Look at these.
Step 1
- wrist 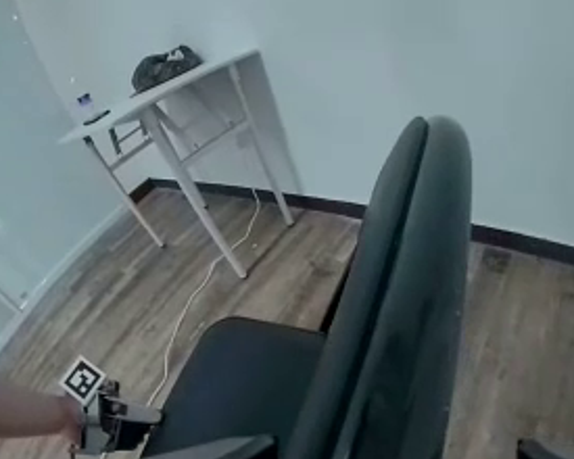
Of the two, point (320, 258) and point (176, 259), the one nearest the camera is point (320, 258).
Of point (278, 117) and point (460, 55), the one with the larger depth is point (278, 117).
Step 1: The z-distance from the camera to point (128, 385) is 4.0 ft.
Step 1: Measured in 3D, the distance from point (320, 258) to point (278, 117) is 2.0 ft.
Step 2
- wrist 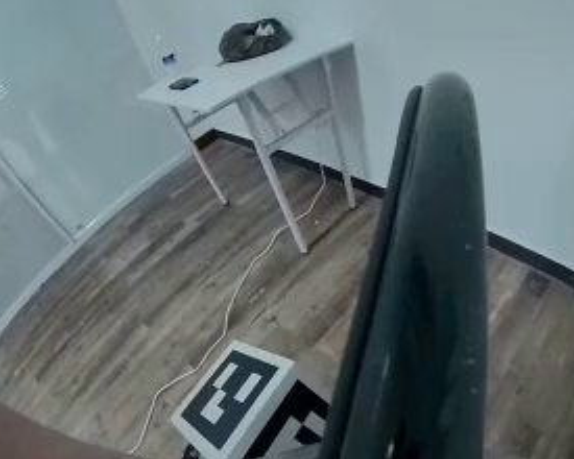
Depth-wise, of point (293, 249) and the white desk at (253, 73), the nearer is the white desk at (253, 73).
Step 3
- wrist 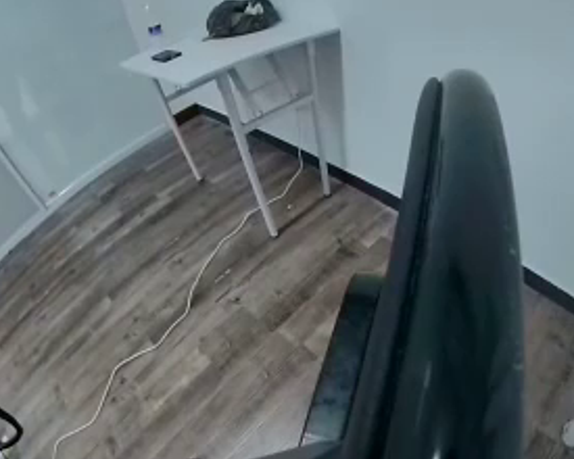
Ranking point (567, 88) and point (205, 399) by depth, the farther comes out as point (205, 399).
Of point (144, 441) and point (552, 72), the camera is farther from point (144, 441).
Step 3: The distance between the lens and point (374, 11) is 3.2 ft.
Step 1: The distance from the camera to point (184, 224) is 6.6 ft.
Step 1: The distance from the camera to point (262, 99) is 4.4 ft.
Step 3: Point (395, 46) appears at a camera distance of 3.2 ft.
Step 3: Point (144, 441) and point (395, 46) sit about 5.3 ft from each other.
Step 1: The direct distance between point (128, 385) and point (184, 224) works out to 3.4 ft.
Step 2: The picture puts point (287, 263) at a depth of 4.9 ft.
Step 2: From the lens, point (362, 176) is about 5.2 ft away.
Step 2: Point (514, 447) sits 2.0 ft from the camera.
